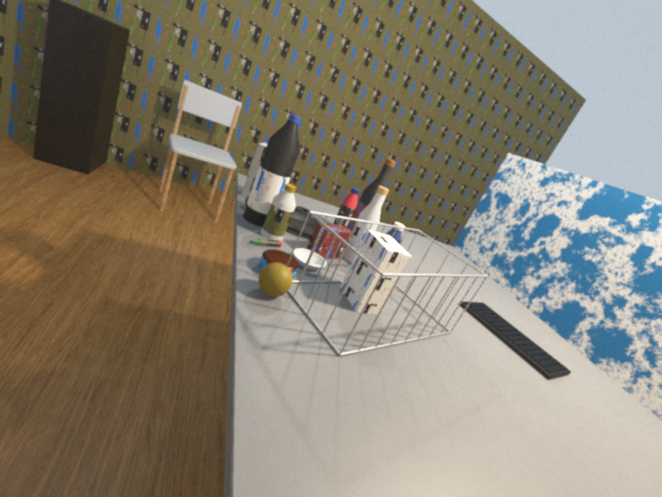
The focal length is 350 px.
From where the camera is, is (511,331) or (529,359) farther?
(511,331)

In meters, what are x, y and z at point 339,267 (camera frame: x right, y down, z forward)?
(0.024, 0.051, 0.961)

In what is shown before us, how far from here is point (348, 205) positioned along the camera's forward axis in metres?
1.210

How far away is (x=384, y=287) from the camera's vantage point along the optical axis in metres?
0.764

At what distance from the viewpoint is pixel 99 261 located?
5.613 feet

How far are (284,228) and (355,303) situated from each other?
297 millimetres

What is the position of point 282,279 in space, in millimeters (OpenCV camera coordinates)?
(-91, 58, 659)

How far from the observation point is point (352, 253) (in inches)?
40.06

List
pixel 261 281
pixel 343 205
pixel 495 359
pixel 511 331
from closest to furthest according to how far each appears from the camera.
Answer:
pixel 261 281
pixel 495 359
pixel 511 331
pixel 343 205

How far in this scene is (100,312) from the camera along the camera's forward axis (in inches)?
56.24

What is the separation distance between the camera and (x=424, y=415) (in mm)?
562

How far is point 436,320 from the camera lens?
898 mm

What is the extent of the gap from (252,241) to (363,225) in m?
0.315

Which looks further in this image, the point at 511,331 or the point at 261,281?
the point at 511,331

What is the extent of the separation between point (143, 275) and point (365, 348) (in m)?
1.487

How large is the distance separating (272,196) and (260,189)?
0.126ft

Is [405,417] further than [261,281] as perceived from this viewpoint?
No

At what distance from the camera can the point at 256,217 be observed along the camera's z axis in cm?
97.6

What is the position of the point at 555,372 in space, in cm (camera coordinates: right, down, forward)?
(56.8, 31.3, 88.5)

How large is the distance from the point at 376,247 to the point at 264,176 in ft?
1.254

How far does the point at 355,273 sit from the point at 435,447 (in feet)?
1.271

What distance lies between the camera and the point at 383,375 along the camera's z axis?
2.004 ft

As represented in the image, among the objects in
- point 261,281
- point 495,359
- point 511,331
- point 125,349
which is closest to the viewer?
point 261,281
